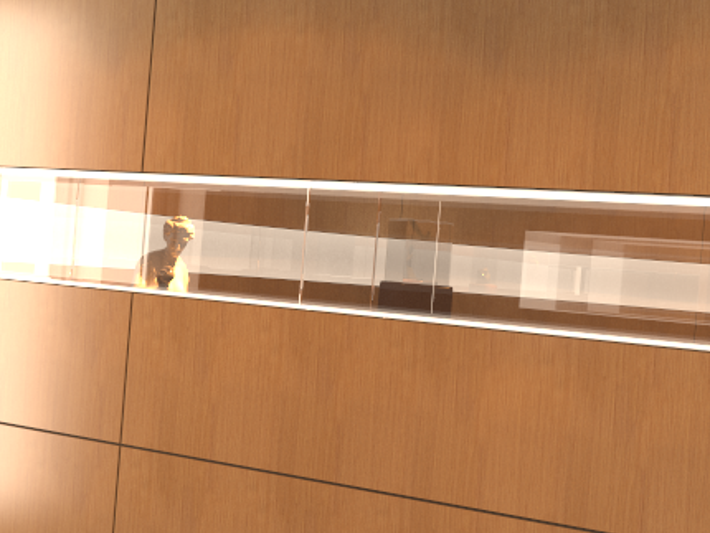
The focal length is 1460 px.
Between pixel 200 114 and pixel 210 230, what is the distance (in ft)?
1.26

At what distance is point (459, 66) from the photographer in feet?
13.9

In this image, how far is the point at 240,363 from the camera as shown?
4.69 m

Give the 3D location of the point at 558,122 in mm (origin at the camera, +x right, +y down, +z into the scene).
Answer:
(566, -399, 4039)

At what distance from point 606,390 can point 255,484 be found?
127cm

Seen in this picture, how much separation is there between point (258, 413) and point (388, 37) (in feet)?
4.07

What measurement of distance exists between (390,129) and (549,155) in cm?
55

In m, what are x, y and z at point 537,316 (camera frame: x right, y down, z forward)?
(0.51, 0.14, 4.06)

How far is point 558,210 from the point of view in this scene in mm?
4028

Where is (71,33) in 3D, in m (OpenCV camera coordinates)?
(-0.99, -0.82, 5.22)

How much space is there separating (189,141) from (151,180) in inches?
8.3

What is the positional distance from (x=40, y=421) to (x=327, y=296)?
1.33 meters

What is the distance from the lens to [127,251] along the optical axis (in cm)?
502

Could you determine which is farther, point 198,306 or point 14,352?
point 14,352

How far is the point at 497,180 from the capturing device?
4.15m

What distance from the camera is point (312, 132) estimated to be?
4.56m

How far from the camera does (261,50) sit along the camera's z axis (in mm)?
4699

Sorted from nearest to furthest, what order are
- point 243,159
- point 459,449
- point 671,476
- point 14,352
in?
point 671,476, point 459,449, point 243,159, point 14,352

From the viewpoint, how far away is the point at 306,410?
4.52 meters

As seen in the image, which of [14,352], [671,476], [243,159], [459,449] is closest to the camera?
[671,476]

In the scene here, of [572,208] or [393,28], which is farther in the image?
[393,28]

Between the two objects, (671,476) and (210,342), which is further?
(210,342)

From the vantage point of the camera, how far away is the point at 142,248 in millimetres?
4977
